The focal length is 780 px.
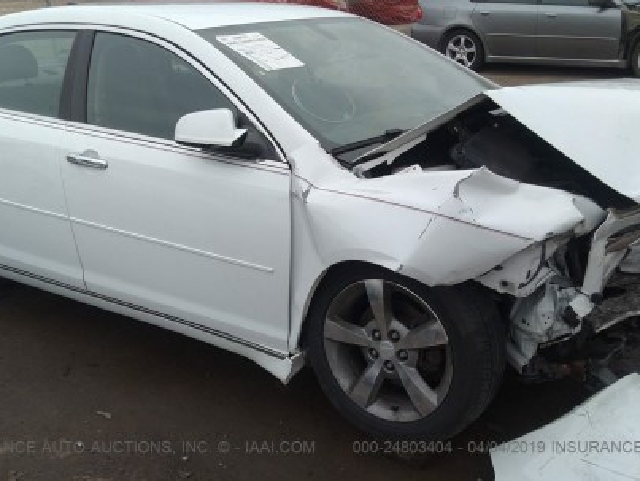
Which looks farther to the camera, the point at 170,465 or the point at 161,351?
the point at 161,351

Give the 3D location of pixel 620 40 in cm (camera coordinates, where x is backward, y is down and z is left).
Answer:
(-1003, -260, -390)

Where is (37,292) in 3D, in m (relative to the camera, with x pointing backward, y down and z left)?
(-4.67, 0.31, 1.68)

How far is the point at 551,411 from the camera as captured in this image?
317 centimetres

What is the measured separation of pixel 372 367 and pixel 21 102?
2.18 m

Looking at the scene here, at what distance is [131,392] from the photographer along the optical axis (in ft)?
11.6

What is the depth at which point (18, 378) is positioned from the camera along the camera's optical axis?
3706 millimetres

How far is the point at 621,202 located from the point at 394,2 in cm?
1405

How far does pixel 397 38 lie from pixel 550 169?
140cm

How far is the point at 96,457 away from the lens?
310 centimetres

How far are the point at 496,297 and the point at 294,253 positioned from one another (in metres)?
0.75

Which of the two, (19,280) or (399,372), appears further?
(19,280)

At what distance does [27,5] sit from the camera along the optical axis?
13.1 metres

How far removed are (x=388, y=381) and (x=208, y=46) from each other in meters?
1.52

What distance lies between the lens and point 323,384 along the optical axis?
3.00m

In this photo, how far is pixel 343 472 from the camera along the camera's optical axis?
2927 mm

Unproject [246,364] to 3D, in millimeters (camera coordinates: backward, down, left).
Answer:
(-3732, 596, 350)

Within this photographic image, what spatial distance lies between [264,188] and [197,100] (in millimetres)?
552

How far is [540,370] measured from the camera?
2803mm

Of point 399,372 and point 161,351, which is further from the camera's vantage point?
point 161,351

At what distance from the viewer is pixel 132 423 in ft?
10.8
